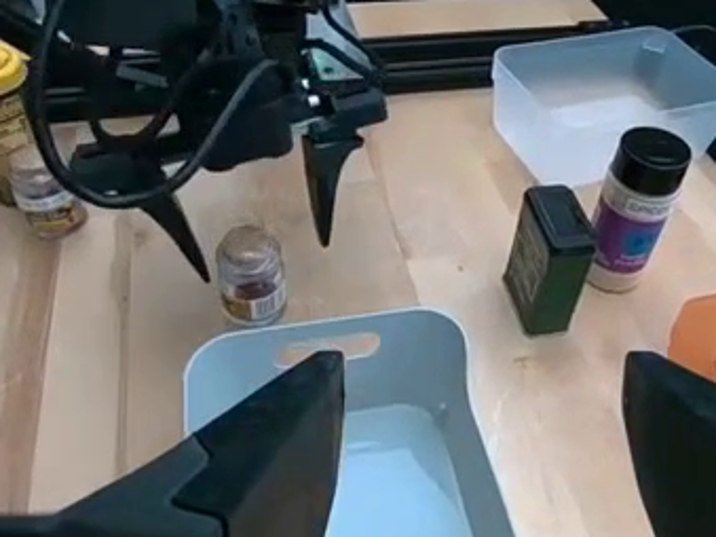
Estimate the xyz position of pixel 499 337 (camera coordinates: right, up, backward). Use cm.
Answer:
(9.4, -4.5, -44.4)

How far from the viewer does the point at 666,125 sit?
532mm

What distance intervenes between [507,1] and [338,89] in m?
0.46

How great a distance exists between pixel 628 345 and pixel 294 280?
0.23 m

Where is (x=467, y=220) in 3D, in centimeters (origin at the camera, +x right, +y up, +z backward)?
(8.5, 3.7, -52.0)

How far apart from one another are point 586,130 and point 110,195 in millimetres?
341

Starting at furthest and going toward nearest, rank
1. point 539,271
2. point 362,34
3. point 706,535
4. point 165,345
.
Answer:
point 362,34, point 165,345, point 539,271, point 706,535

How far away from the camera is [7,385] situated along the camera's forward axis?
416mm

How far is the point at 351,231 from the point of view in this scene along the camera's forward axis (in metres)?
0.51

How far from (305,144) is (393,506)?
0.718 feet

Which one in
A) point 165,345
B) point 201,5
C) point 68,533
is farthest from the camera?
point 165,345

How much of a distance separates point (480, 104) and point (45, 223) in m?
0.38

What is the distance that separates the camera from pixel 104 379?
419 mm

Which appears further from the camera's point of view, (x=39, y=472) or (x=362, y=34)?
(x=362, y=34)

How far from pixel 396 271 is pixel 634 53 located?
0.34 m

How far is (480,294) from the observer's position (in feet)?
1.54

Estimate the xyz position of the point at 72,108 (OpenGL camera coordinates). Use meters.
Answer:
(-0.237, 0.134, -0.590)

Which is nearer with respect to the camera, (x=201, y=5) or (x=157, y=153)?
(x=201, y=5)

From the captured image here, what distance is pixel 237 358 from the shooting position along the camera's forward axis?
0.35 metres

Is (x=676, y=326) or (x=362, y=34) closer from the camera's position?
(x=676, y=326)

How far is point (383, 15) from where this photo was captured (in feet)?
2.39

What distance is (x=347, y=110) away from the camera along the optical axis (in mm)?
403

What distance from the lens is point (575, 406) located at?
408 mm
